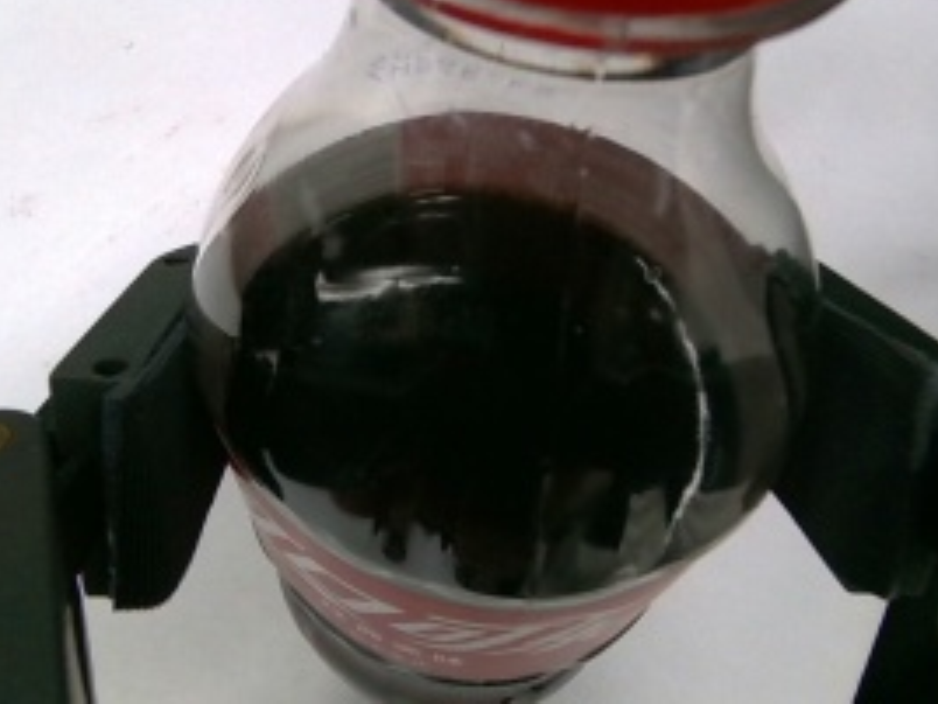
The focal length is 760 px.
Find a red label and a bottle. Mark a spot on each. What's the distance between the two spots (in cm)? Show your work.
Red label: at (481, 639), depth: about 8.4 cm
Bottle: at (502, 285), depth: about 6.7 cm
Difference in the image plane: about 3.9 cm
Depth difference = 8.4 - 6.7 = 1.7 cm
Total distance = sqrt(difference in the image plane^2 + depth difference^2) = sqrt(3.9^2 + 1.7^2) = 4.3 cm
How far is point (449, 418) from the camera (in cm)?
7.0
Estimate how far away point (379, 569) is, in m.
0.077
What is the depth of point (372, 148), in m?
0.070
